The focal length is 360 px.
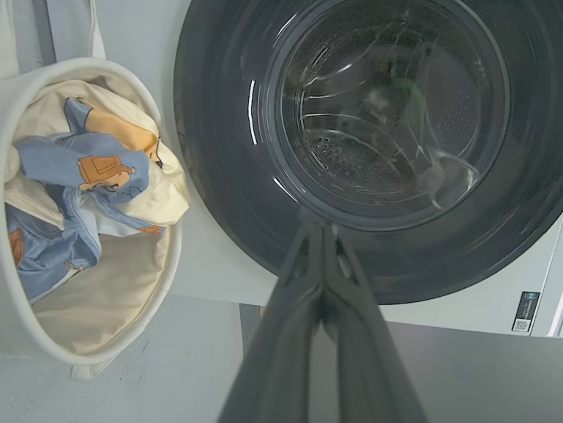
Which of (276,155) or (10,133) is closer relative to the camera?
(10,133)

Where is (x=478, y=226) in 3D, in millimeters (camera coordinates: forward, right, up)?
(420, 243, -20)

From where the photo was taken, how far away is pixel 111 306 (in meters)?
0.46

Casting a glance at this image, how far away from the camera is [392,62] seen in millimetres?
433

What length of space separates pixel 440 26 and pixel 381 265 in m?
0.30

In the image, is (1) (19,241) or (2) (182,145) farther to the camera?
(2) (182,145)

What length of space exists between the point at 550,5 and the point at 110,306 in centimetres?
59.6

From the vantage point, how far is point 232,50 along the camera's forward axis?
16.42 inches

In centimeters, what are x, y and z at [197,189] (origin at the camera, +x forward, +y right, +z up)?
(47.6, -10.4, 2.7)

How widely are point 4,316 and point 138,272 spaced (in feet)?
0.67

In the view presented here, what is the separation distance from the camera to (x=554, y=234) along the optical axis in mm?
436

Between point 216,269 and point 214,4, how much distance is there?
0.36 meters

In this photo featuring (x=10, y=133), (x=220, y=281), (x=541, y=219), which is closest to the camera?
(x=10, y=133)

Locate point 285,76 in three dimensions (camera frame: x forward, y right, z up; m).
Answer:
(0.462, 0.006, 0.172)

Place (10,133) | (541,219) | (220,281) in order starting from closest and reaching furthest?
(10,133) → (541,219) → (220,281)

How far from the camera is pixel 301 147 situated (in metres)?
0.49

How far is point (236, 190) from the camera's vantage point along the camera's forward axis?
0.47 m

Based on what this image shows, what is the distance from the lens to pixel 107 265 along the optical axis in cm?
51.5

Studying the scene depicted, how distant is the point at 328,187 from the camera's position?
1.593ft

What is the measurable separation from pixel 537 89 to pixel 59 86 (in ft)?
1.61

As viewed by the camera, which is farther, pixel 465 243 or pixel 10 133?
pixel 465 243

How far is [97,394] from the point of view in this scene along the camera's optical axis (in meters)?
0.77

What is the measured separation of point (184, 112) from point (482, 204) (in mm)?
377
